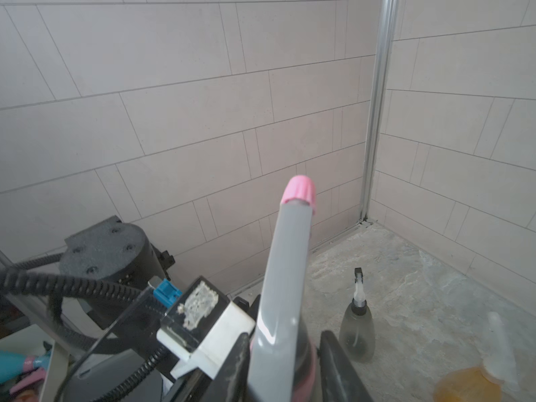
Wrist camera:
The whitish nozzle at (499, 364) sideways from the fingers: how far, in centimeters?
Best guess: 30.8 centimeters right.

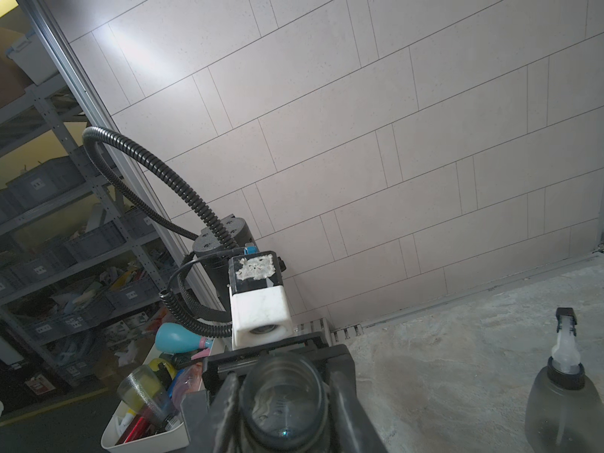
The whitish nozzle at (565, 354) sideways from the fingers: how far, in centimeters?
Best guess: 33.9 centimeters right.

